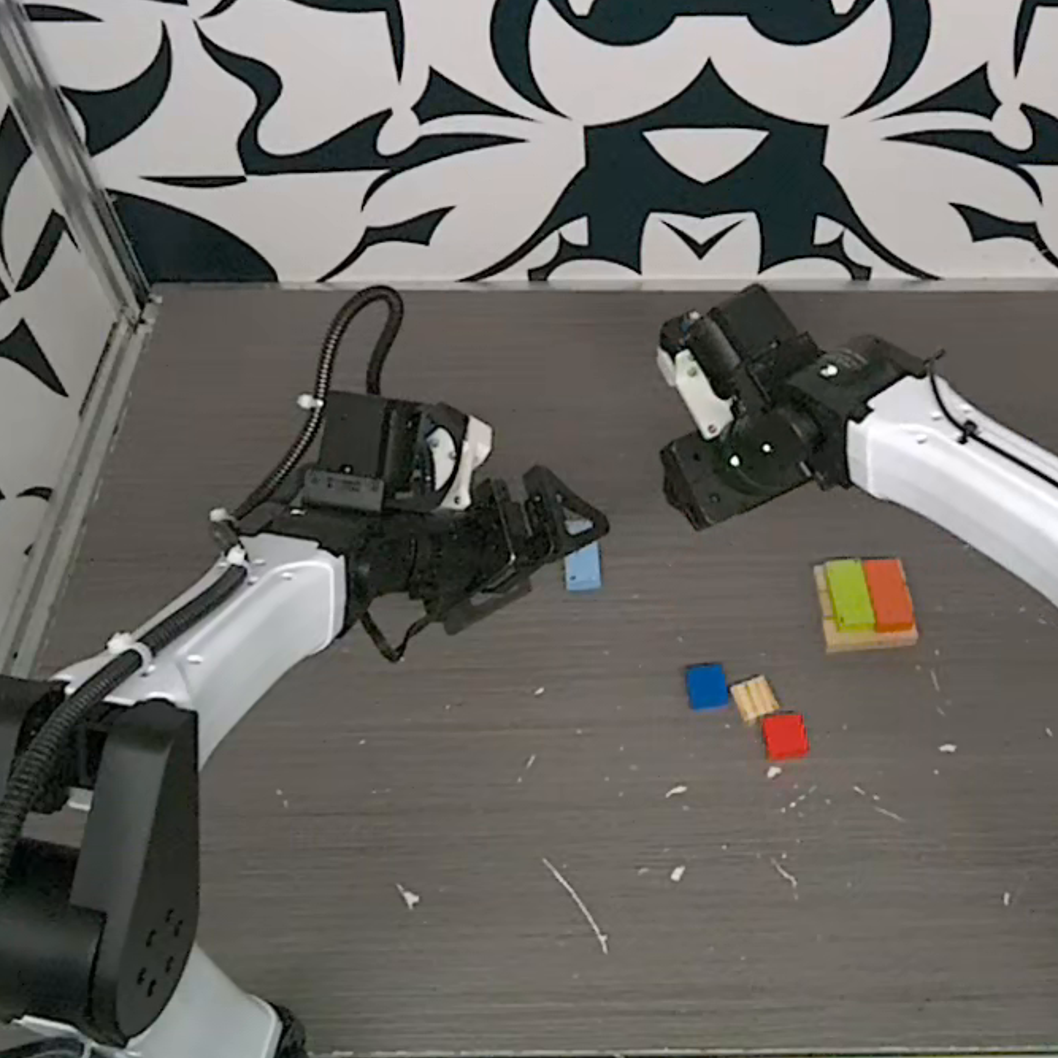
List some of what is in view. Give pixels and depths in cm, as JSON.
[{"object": "lime green wood block", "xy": [846, 578], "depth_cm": 99.2}, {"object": "dark blue wood cube", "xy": [708, 687], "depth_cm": 94.3}, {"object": "small natural wood cube", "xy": [755, 697], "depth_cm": 93.5}]
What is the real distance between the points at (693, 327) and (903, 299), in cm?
55.1
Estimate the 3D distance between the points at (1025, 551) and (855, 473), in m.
0.113
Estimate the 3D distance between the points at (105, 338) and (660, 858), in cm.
80.8
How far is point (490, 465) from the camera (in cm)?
88.1
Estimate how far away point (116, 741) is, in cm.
46.3
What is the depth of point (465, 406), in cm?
88.1
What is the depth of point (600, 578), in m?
1.008
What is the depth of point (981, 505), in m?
0.608
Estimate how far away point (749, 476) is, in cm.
80.8
